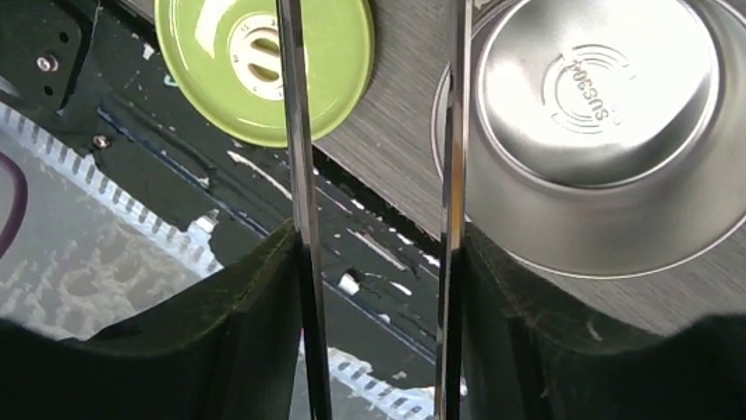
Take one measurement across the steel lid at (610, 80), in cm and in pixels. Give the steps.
Actual size ≈ 9.8 cm
Opposite edges: (477, 80), (718, 80)
Size in pixels = 718 - 477 = 241 px
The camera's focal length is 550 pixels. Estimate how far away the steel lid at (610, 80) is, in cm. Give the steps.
Depth = focal length * actual size / size in pixels = 550 * 9.8 / 241 = 22.4 cm
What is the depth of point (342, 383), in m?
0.370
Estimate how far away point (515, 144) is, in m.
0.255
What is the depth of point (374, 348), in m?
0.346
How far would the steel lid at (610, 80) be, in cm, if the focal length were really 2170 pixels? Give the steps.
Depth = focal length * actual size / size in pixels = 2170 * 9.8 / 241 = 88.2 cm
